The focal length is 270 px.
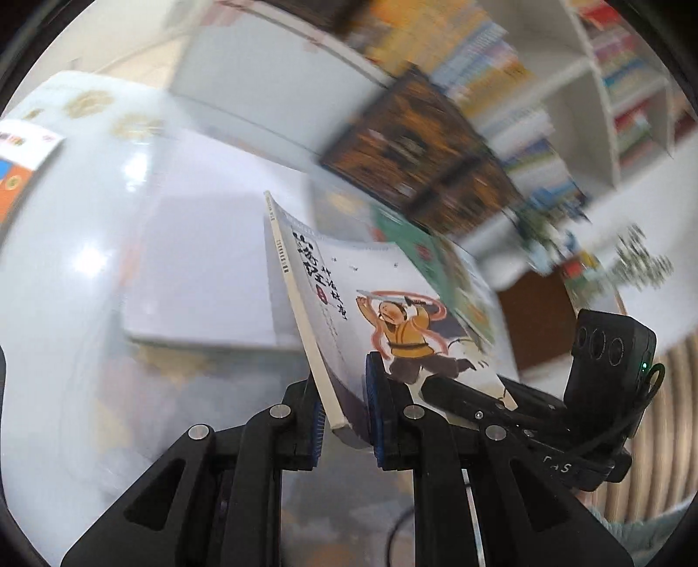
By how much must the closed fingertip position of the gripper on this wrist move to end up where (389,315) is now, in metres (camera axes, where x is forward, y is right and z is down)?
(0.066, 0.032, -0.017)

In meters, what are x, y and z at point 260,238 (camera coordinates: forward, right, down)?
(0.229, -0.077, -0.047)

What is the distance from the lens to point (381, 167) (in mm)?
425

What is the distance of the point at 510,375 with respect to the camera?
23.57 inches

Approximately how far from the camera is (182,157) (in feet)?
0.69

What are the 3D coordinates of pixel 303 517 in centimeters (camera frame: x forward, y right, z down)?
(16.2, -3.6, 18.9)

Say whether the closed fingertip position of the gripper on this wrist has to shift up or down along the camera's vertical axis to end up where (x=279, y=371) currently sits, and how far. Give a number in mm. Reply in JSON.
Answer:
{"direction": "down", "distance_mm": 34}

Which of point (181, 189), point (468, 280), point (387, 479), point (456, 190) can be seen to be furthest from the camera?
point (468, 280)

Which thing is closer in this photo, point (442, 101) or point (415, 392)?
point (415, 392)

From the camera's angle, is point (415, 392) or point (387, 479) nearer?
point (415, 392)

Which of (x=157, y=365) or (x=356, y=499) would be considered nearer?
(x=157, y=365)

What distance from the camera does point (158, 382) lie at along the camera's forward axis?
148 mm

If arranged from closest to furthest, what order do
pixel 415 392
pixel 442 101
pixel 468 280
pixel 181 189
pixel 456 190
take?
pixel 415 392, pixel 181 189, pixel 442 101, pixel 456 190, pixel 468 280

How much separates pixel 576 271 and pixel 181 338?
1195 mm

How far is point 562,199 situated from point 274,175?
30.65 inches

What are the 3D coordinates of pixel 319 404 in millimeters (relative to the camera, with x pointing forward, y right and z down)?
(89, -9, 40)

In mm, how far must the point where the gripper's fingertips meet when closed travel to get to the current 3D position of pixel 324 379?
38

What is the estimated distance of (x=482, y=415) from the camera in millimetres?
116

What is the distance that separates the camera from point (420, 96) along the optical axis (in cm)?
30.9

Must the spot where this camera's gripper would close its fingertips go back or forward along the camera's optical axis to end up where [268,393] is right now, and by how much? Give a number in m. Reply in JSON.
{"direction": "forward", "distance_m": 0.072}

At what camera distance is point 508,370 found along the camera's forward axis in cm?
60.7

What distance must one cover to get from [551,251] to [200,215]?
78.0 centimetres

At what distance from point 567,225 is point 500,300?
0.34 metres

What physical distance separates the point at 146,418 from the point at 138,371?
3.4cm

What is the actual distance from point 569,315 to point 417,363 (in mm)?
726

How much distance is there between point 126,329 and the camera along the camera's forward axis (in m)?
0.13

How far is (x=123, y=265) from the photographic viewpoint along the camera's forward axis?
161mm
